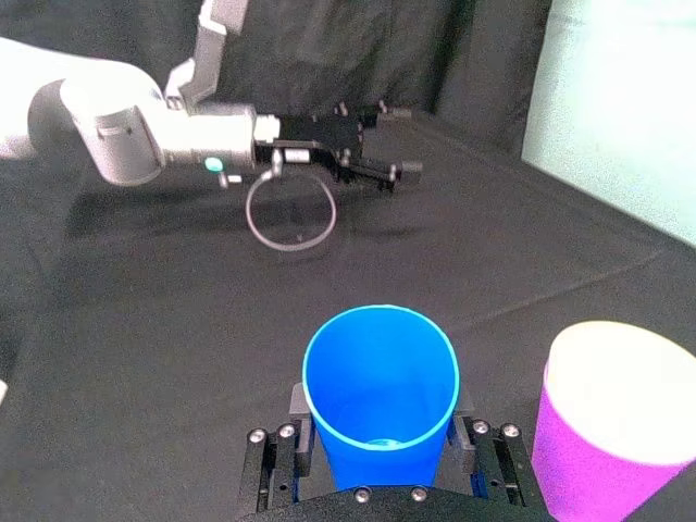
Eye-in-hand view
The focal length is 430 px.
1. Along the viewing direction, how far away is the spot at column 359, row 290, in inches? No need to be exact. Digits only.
15
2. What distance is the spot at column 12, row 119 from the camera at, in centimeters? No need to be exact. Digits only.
34
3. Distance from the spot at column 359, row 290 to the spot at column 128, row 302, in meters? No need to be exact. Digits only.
0.20
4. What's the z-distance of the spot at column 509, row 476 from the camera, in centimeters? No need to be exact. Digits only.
15
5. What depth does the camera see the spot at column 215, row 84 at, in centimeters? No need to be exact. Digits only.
33
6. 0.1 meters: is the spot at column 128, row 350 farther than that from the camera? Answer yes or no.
yes
